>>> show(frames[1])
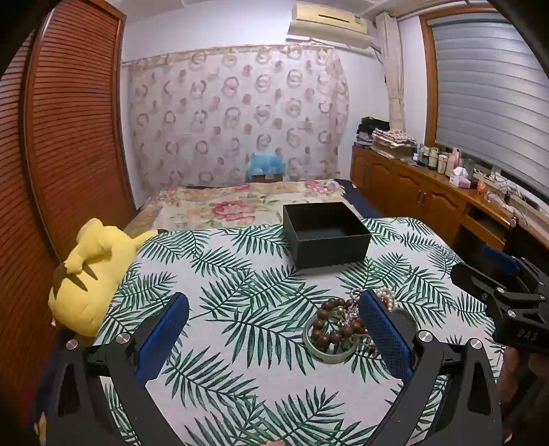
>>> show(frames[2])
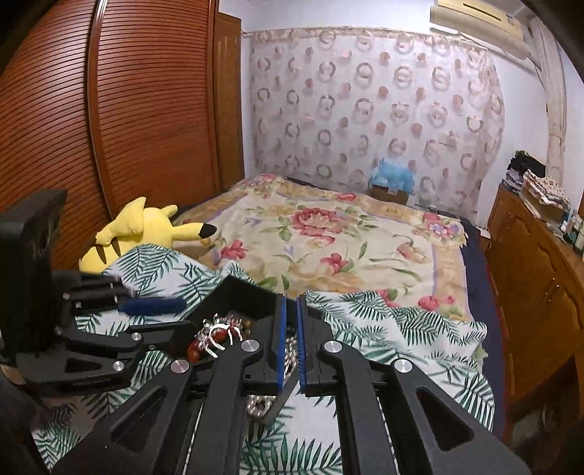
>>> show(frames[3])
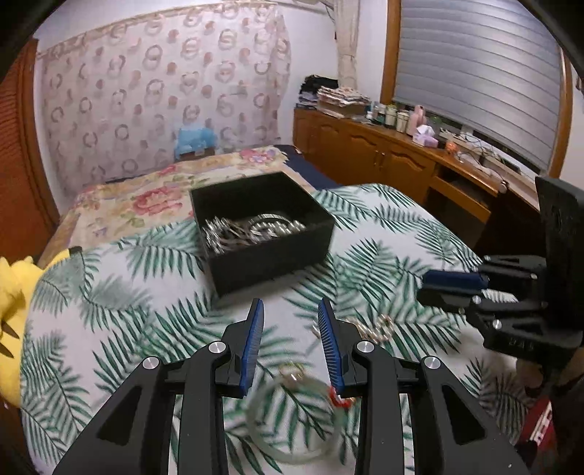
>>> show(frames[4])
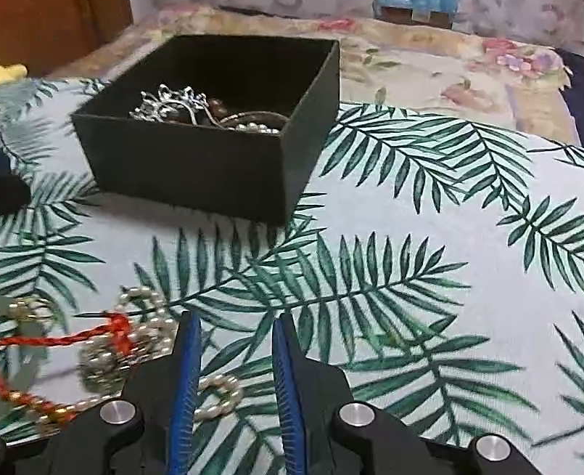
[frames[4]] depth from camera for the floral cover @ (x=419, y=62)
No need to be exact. around 1.1 meters
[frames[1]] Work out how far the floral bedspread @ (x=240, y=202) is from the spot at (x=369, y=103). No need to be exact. around 1.9 meters
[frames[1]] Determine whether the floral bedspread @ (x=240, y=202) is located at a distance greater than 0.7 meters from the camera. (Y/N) Y
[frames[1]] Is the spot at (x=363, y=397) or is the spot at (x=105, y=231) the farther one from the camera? the spot at (x=105, y=231)
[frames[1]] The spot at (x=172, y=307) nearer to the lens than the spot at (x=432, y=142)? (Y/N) Y
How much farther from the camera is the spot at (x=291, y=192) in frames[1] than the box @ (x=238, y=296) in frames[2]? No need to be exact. 1.1 meters
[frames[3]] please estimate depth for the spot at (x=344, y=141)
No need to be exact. around 1.5 meters
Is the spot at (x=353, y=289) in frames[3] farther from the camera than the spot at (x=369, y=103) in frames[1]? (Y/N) N
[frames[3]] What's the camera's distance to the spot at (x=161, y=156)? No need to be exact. around 1.6 meters
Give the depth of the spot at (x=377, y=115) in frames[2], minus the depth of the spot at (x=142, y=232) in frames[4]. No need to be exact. 1.3 meters
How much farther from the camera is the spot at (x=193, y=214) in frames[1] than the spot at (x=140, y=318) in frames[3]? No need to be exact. 1.0 meters
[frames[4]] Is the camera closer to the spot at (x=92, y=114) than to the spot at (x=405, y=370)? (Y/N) N
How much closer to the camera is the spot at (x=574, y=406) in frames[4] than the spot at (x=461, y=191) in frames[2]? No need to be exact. 1.3 meters
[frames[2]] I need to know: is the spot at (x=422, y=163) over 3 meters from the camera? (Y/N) N
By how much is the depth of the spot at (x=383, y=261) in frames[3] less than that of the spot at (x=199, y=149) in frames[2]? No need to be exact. 0.9 meters
